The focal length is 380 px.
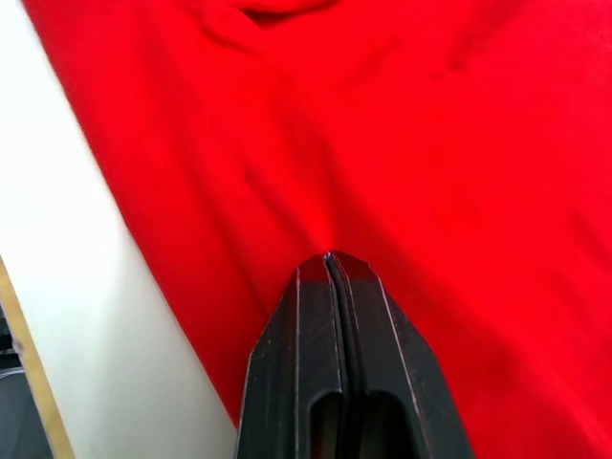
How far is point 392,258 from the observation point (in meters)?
0.095

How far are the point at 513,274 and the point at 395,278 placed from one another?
3.3 cm

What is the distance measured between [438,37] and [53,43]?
13.4 centimetres

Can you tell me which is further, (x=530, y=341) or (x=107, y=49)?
(x=107, y=49)

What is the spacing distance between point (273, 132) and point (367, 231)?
0.040 metres

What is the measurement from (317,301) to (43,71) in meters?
0.125

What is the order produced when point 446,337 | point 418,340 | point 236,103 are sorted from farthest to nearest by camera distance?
point 236,103, point 446,337, point 418,340

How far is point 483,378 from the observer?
0.081 meters

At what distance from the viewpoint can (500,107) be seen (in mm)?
122

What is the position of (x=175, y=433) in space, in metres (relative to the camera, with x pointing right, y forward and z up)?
(-0.031, 0.088, -0.049)

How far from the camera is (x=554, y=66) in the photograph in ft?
0.429

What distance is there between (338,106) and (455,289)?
6.4cm

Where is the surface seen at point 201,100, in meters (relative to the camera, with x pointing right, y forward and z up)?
(-0.031, 0.111, 0.037)

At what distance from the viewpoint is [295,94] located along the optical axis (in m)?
0.115

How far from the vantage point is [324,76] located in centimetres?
12.2

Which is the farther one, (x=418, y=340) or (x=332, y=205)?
(x=332, y=205)

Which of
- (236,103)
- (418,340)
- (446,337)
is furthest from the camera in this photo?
(236,103)

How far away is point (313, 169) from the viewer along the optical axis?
4.17 inches

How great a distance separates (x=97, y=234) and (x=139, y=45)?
64 millimetres

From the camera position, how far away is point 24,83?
123 mm

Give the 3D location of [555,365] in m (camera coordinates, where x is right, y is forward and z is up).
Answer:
(0.057, 0.084, -0.032)

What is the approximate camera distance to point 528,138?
11.8 cm

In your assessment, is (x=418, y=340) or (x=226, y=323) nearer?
(x=418, y=340)
